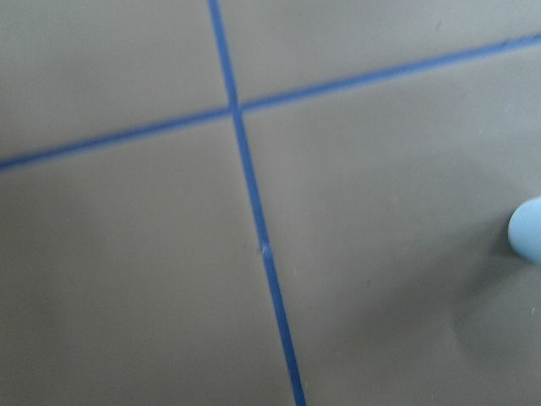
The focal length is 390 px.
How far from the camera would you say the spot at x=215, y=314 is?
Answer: Approximately 14.4 inches.
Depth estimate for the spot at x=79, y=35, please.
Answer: Depth: 14.4 inches.
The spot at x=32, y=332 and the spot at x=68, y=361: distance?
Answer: Roughly 1.7 inches in a straight line.
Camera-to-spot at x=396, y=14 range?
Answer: The depth is 14.2 inches.
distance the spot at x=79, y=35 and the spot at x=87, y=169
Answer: My estimate is 4.9 inches.
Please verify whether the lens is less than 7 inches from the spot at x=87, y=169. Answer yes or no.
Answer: no
